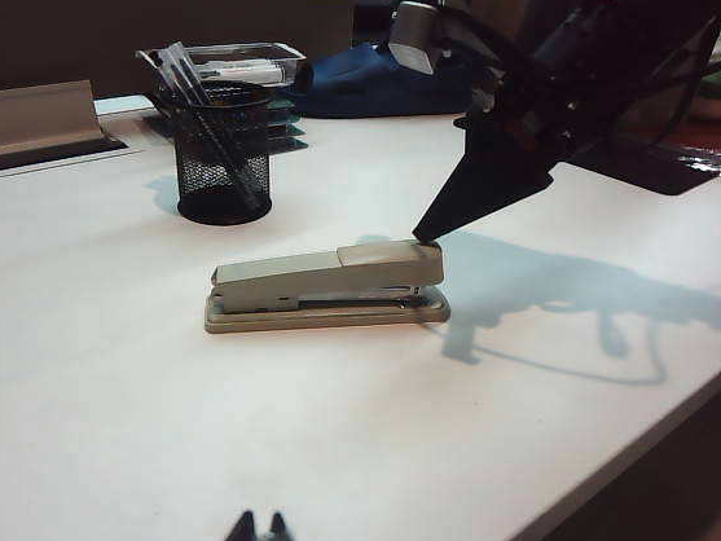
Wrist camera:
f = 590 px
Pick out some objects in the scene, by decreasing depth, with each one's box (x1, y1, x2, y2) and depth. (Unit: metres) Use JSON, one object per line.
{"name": "clear plastic tray", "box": [186, 43, 305, 87], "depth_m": 0.691}
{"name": "black mesh pen holder", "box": [164, 82, 272, 225], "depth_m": 0.472}
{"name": "beige stapler", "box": [205, 241, 450, 333], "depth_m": 0.371}

